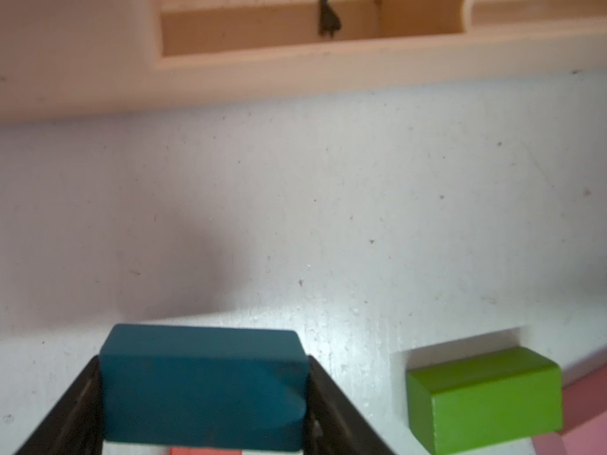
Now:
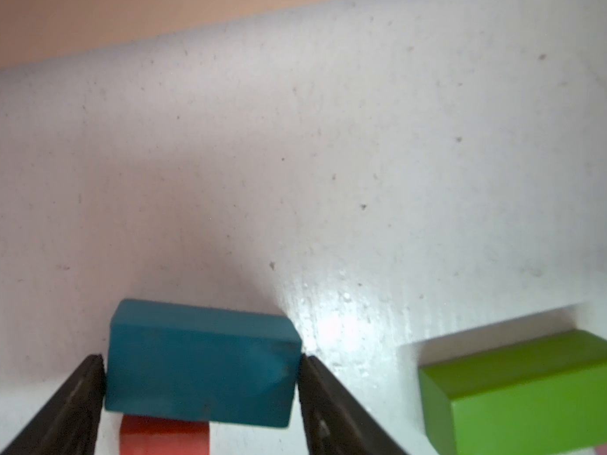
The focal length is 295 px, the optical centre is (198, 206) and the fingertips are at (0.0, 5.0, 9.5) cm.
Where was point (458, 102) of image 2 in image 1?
[442, 170]
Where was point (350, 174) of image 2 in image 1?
[363, 216]
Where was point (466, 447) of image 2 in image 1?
[441, 433]
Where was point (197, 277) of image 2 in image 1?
[242, 288]
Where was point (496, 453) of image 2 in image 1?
[462, 439]
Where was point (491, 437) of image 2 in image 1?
[460, 426]
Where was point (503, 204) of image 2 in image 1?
[471, 247]
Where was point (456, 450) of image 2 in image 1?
[433, 436]
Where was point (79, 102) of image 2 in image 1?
[164, 143]
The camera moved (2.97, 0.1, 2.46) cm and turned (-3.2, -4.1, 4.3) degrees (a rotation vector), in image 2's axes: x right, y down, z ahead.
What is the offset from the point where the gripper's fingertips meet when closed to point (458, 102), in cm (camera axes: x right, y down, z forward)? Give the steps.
In image 1: (442, 170)
Lens distortion: small, but non-square pixels can throw off triangulation
Depth by eye ≈ 9.0 cm
Right of the camera ≈ 8.0 cm
Down from the camera ≈ -3.0 cm
Offset = (right, down, depth) - fingertips = (8.0, -3.0, 9.0) - (0.0, 5.0, 9.5) = (8.0, -8.0, -0.5) cm
Would the fingertips close on that exact spot? no
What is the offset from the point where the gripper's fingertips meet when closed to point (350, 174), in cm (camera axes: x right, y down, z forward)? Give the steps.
In image 1: (363, 216)
Lens distortion: small
Without the rotation = (363, 216) rotated by (3.2, 4.1, -4.3) degrees = (392, 186)
Disparity in x = 392 - 350 = 42 px
Pixels from centre = 392 - 198 = 194 px
Depth = (focal length * move right - pixels from centre * move ahead) / disparity = (295 * 2.97 - 194 * 2.46) / 42 = (876.15 - 477.24) / 42 = 398.91 / 42 = 9.5 cm
Right of the camera = (x - centre x) * depth / focal length = (350 - 198) * 9.5 / 295 = 4.9 cm
Down from the camera = (y - centre y) * depth / focal length = (174 - 206) * 9.5 / 295 = -1.0 cm
Offset = (right, down, depth) - fingertips = (4.9, -1.0, 9.5) - (0.0, 5.0, 9.5) = (4.9, -6.0, 0.0) cm
Would the fingertips close on that exact spot? no
